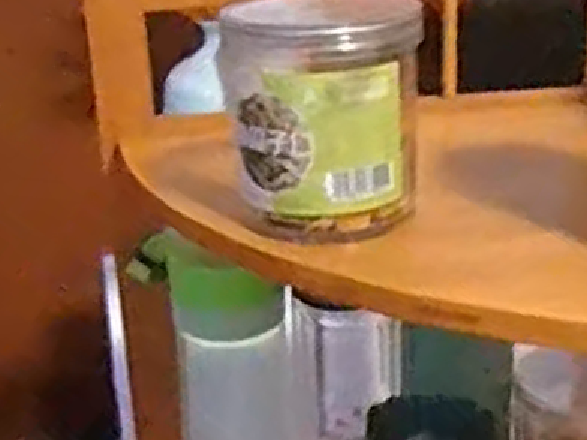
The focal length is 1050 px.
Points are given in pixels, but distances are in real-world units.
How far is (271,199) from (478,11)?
255mm

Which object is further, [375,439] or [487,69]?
[487,69]

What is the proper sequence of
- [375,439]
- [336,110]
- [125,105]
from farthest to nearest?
[125,105]
[375,439]
[336,110]

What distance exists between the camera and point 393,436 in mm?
538

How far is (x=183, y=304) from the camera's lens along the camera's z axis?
62.8 cm

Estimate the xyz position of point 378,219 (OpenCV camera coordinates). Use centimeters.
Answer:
(3.6, 0.0, 44.8)

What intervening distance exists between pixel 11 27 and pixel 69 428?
19.33 inches

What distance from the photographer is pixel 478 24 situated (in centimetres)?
63.8

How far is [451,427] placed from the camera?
1.755 feet

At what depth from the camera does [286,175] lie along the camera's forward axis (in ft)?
1.44

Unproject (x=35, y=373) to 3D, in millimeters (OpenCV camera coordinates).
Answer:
(-307, 182, 1248)

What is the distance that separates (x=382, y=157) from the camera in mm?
434

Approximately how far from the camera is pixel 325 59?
42.2 cm

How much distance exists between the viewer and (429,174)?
1.883 ft

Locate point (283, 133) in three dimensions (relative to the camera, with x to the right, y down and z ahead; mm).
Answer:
(-4, -35, 430)

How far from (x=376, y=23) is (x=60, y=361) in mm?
907

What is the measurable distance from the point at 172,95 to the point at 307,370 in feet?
0.62

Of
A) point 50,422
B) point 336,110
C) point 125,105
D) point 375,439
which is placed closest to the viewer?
point 336,110

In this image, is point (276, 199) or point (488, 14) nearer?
point (276, 199)

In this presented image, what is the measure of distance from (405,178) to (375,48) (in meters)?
0.06

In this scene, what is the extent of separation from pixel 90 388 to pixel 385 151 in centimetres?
89.3

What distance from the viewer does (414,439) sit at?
1.761 ft

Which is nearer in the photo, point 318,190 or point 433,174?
point 318,190
